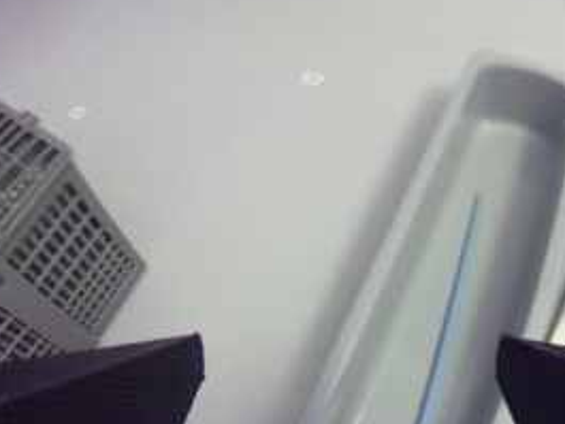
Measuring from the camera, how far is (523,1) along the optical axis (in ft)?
1.47

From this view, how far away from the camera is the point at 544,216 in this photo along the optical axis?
0.898 feet

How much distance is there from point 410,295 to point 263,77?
0.24m

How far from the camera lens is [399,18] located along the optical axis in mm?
453

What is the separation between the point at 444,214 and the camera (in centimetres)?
30.5

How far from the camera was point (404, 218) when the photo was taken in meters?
0.25

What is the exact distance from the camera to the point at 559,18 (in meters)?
0.42

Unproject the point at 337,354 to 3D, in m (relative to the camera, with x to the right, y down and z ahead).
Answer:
(0.025, 0.067, 0.221)

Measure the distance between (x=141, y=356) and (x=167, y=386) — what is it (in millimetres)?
13

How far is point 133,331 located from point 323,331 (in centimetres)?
12.3

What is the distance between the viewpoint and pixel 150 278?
32.0 centimetres

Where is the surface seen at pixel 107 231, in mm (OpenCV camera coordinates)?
(-104, 11, 275)

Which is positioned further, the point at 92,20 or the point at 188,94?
the point at 92,20

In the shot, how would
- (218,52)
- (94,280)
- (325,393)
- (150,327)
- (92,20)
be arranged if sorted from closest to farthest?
(325,393), (94,280), (150,327), (218,52), (92,20)

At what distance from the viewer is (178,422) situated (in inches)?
3.85

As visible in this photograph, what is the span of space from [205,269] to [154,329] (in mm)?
52

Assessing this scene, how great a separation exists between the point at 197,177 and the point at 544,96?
263 mm

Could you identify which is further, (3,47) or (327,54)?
(3,47)

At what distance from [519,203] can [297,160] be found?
0.532ft

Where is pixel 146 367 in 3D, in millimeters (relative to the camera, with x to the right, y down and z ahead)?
(-26, 29, 86)

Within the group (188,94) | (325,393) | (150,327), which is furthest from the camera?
(188,94)

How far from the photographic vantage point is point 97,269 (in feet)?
0.90

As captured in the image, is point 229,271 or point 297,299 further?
point 229,271
